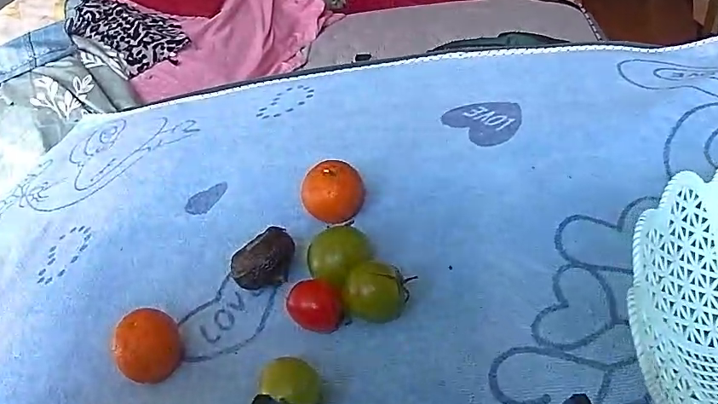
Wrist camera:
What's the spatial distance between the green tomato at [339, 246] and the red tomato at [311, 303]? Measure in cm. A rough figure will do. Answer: 3
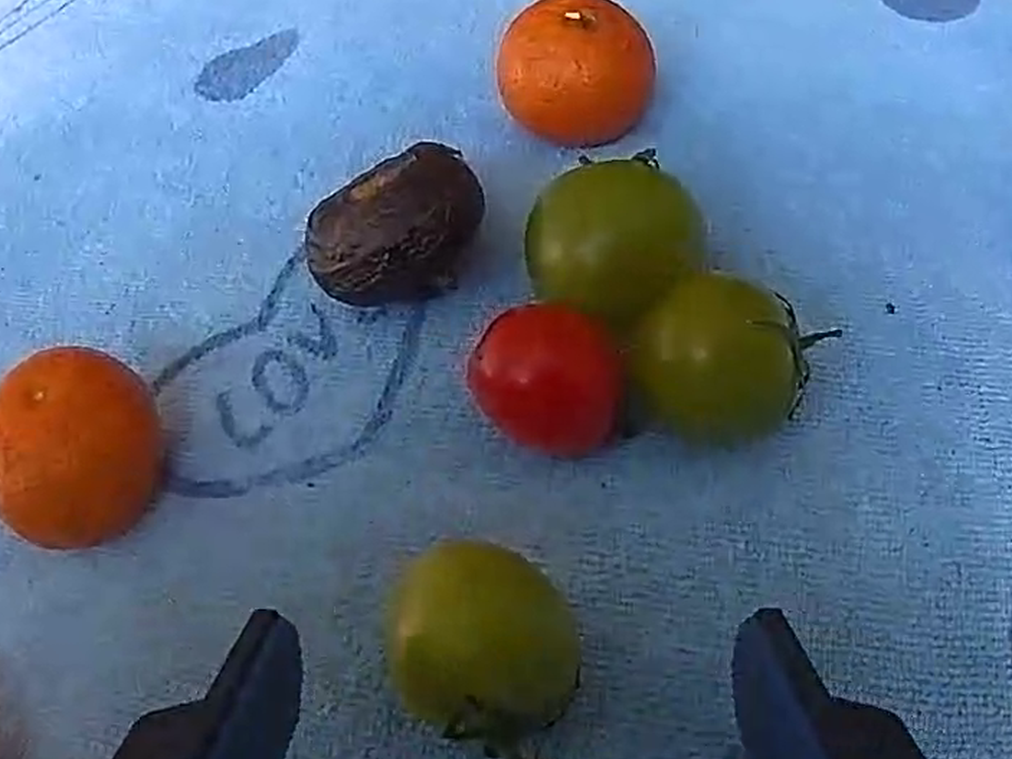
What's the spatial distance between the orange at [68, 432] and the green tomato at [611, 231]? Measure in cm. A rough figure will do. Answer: 11
